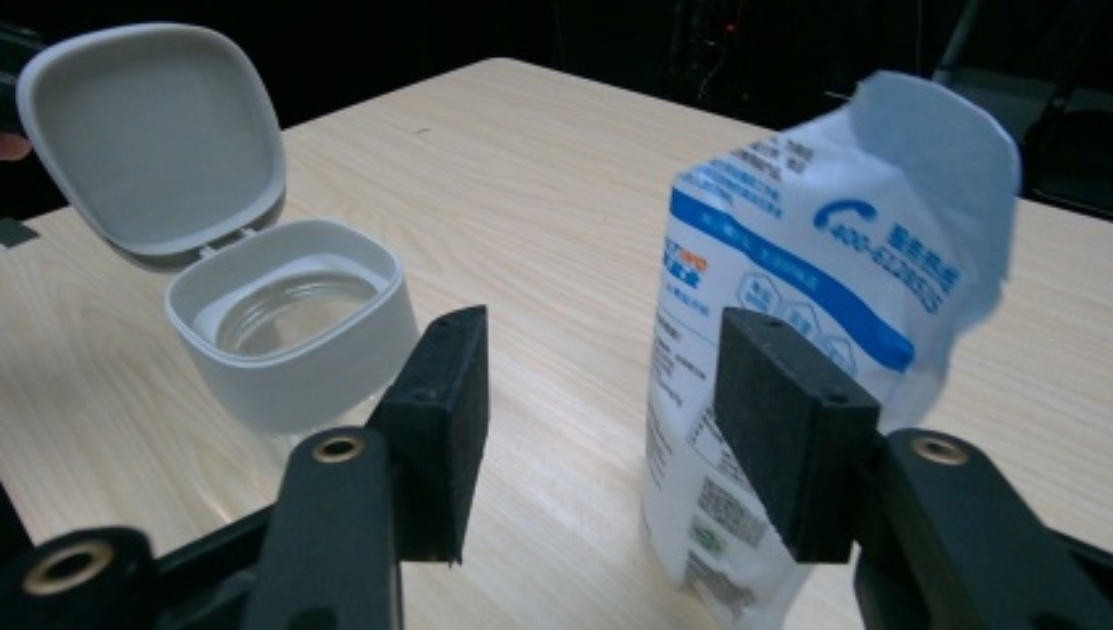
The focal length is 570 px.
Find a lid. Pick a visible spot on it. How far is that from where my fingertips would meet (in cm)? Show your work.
Where the fingertips would meet: pixel (600, 347), depth ≈ 11.2 cm
Lid: pixel (148, 116), depth ≈ 19.7 cm
Ahead = object depth − fingertip depth = 19.7 − 11.2 = 8.5 cm
Right of the fingertips ≈ -15.1 cm
Down from the fingertips ≈ -7.5 cm
Distance = √(ahead² + right² + down²) = √(8.5² + (-15.1)² + (-7.5)²) = 18.9 cm
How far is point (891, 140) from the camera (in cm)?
10.5
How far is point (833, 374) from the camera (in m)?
0.077
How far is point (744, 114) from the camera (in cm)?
200.0
